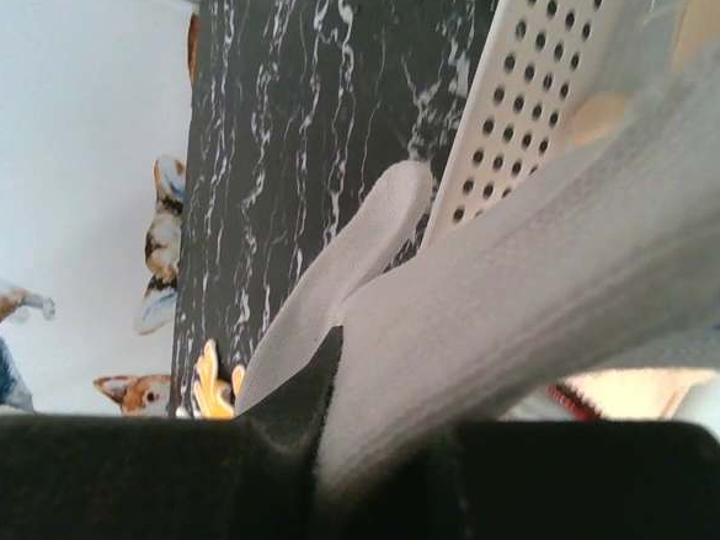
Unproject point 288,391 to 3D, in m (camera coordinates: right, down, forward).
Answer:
(-0.013, 0.023, 0.091)

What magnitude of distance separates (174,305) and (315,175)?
18.86 inches

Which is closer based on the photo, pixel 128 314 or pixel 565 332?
pixel 565 332

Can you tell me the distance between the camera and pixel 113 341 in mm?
779

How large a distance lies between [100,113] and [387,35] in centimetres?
51.5

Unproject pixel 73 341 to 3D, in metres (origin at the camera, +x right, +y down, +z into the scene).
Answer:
(-0.440, 0.110, 0.741)

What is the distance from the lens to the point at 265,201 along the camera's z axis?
21.55 inches

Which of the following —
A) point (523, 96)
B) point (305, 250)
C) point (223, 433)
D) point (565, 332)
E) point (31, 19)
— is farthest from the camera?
point (31, 19)

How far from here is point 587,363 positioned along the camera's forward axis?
2.40 inches

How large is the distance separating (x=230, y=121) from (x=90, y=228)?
292mm

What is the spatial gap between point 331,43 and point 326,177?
5.00 inches

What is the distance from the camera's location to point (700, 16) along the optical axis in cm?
21.3

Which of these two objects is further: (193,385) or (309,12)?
(193,385)

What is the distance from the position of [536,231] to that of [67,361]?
2.743 ft

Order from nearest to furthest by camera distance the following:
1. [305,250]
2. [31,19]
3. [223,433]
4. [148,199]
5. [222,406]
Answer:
[223,433] < [305,250] < [222,406] < [31,19] < [148,199]

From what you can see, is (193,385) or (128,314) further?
(128,314)

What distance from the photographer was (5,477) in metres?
0.031

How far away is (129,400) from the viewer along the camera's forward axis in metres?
0.810

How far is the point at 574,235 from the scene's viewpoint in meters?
0.064

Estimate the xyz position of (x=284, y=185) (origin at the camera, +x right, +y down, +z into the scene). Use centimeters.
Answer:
(-7.9, -9.0, 51.4)

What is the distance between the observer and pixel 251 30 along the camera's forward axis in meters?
0.584

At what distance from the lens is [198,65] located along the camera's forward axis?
2.350 feet

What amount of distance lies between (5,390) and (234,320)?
1.254 feet
